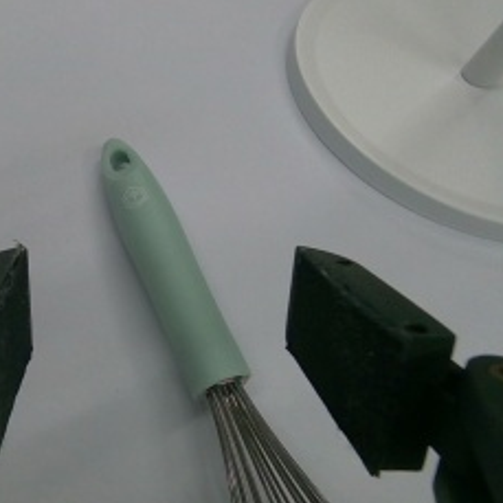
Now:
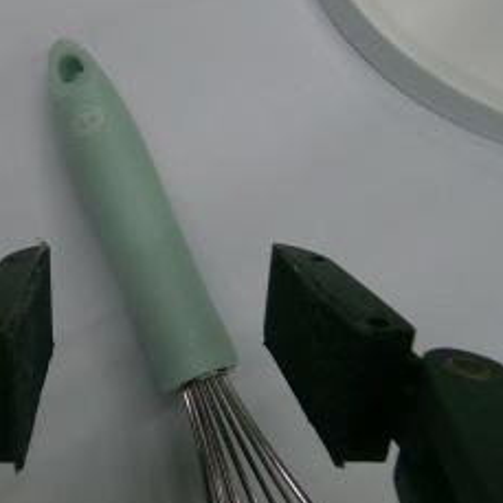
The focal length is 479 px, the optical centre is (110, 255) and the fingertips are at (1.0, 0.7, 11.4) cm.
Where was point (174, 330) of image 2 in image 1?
[201, 346]
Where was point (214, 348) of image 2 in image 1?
[230, 358]
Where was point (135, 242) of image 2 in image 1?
[168, 284]
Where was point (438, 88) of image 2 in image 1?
[397, 185]
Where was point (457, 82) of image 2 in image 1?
[411, 180]
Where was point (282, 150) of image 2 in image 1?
[280, 225]
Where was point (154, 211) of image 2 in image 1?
[184, 261]
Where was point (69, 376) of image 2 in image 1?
[114, 391]
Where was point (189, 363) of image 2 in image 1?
[213, 370]
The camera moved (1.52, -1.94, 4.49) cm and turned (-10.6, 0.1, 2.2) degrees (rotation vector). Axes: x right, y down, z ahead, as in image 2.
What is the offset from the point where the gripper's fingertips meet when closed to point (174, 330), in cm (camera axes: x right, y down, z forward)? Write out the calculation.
In image 1: (201, 346)
Lens distortion: small
Without the rotation = (201, 346) rotated by (10.6, -0.1, -2.2) degrees = (200, 253)
Disparity in y = 253 - 330 = -77 px
Pixels from centre = 253 - 255 = -2 px
Depth = (focal length * move down - pixels from centre * move ahead) / disparity = (479 * (-1.94) - (-2) * 4.49) / (-77) = (-929.26 - (-8.98)) / (-77) = -920.28 / (-77) = 12.0 cm
Right of the camera = (x - centre x) * depth / focal length = (174 - 110) * 12.0 / 479 = 1.6 cm
Down from the camera = (y - centre y) * depth / focal length = (330 - 255) * 12.0 / 479 = 1.9 cm
Offset = (right, down, depth) - fingertips = (1.6, 1.9, 12.0) - (1.0, 0.7, 11.4) = (0.6, 1.2, 0.6) cm
Would the fingertips close on that exact spot? maybe
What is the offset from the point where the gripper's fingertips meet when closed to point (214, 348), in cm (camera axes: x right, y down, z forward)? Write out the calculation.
In image 1: (230, 358)
Lens distortion: small
Without the rotation = (230, 358) rotated by (10.6, -0.1, -2.2) degrees = (229, 263)
Disparity in y = 263 - 348 = -85 px
Pixels from centre = 263 - 255 = 8 px
Depth = (focal length * move down - pixels from centre * move ahead) / disparity = (479 * (-1.94) - 8 * 4.49) / (-85) = (-929.26 - 35.92) / (-85) = -965.18 / (-85) = 11.4 cm
Right of the camera = (x - centre x) * depth / focal length = (214 - 110) * 11.4 / 479 = 2.5 cm
Down from the camera = (y - centre y) * depth / focal length = (348 - 255) * 11.4 / 479 = 2.2 cm
Offset = (right, down, depth) - fingertips = (2.5, 2.2, 11.4) - (1.0, 0.7, 11.4) = (1.5, 1.5, 0.0) cm
Would the fingertips close on that exact spot? maybe
